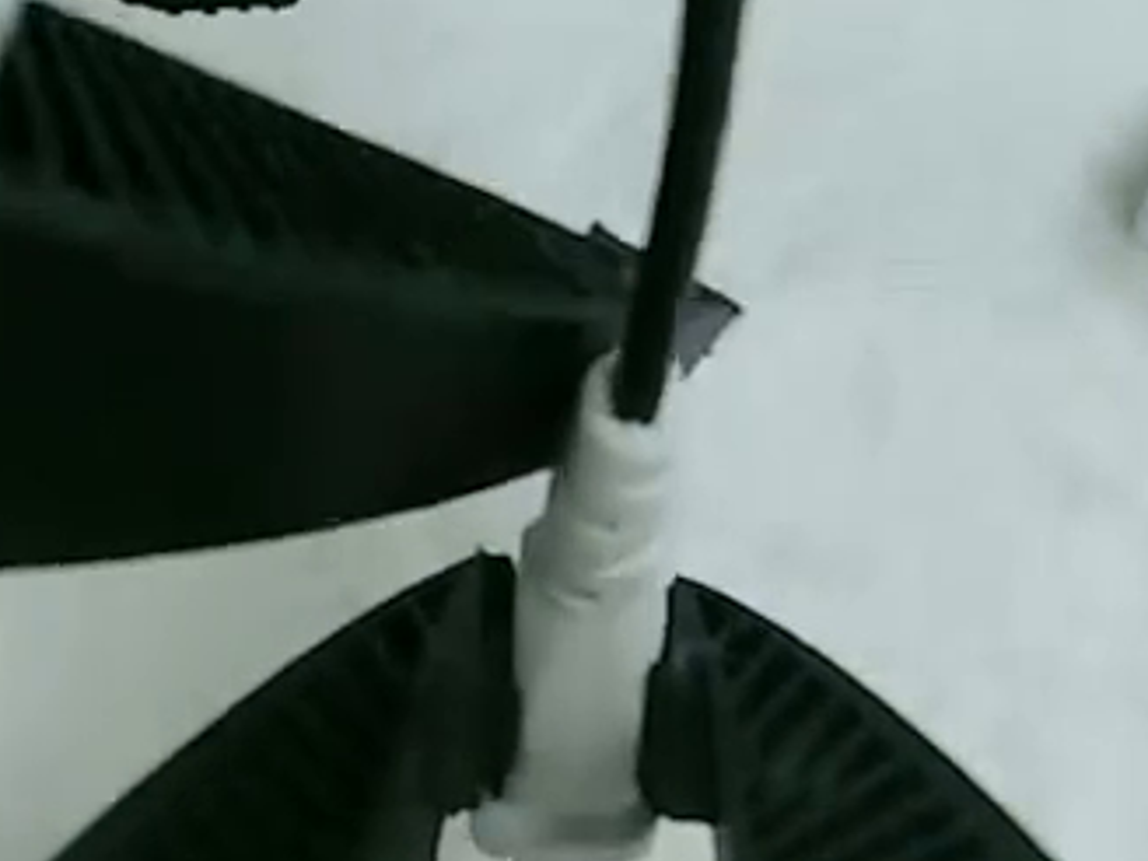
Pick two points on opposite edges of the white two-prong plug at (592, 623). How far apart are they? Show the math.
Physical span ~ 1.2 cm
Endpoints: (514, 616), (664, 630)
Apparent span = sqrt((664 - 514)**2 + (630 - 616)**2) = 151 px
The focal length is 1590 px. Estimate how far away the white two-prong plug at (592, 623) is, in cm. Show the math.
Depth = focal length * physical span / apparent span = 1590 * 1.2 / 151 = 12.6 cm
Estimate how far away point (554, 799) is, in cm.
12.7
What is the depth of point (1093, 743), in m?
0.219
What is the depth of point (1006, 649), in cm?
22.6
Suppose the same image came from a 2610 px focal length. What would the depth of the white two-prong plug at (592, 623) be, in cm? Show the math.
Depth = focal length * physical span / apparent span = 2610 * 1.2 / 151 = 20.7 cm
